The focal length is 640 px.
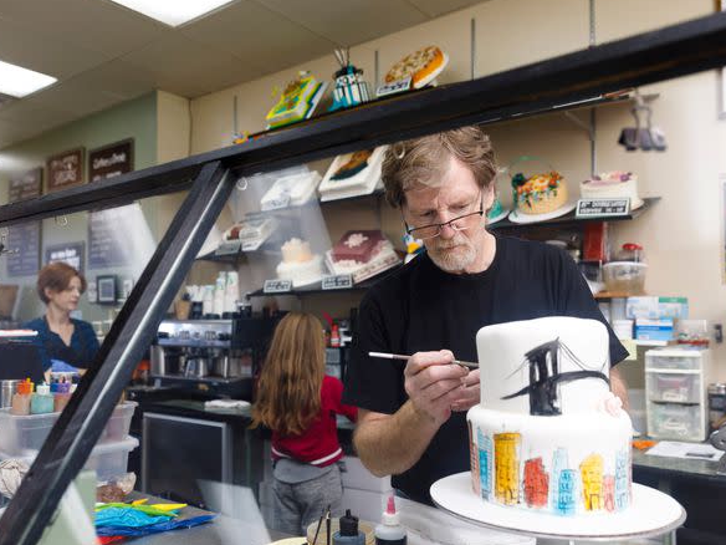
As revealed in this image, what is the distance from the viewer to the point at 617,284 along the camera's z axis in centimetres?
299

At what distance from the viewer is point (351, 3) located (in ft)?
12.0

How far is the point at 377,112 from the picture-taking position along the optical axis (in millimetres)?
803

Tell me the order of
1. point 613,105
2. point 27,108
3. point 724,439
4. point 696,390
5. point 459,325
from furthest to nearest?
point 27,108 → point 613,105 → point 696,390 → point 724,439 → point 459,325

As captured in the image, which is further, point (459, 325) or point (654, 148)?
point (654, 148)

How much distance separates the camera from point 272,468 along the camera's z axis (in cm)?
367

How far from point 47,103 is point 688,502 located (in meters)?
5.30

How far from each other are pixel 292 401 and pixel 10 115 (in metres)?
4.13

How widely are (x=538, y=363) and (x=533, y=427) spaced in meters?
0.09

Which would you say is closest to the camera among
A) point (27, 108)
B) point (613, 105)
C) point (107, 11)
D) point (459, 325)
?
point (459, 325)

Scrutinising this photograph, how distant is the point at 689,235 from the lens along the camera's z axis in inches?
117

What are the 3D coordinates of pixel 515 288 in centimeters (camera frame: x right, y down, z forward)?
(36, 4, 153)

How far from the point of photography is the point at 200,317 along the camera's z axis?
398cm

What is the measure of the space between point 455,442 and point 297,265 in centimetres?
237

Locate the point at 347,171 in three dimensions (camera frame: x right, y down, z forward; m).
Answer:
(-0.09, -0.58, 3.65)

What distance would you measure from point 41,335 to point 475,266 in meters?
1.38

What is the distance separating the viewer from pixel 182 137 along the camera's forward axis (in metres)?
5.22

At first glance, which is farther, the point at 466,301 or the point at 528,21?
the point at 528,21

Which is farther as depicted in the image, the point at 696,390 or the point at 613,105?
the point at 613,105

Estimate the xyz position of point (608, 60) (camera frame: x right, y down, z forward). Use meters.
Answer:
(0.24, -0.21, 0.63)

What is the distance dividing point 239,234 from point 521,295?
709 mm

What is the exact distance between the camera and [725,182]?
2880 mm

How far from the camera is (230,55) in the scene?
173 inches
